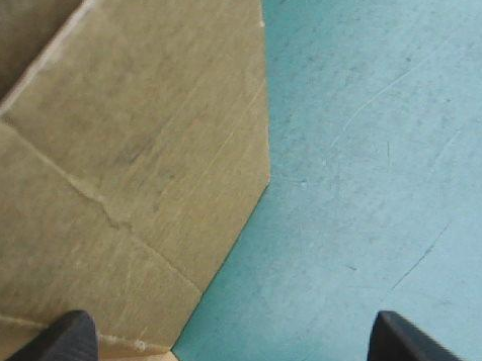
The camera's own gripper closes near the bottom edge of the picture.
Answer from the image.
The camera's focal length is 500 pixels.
Right now, the box at (119,167) is 5.1 centimeters from the gripper tips.
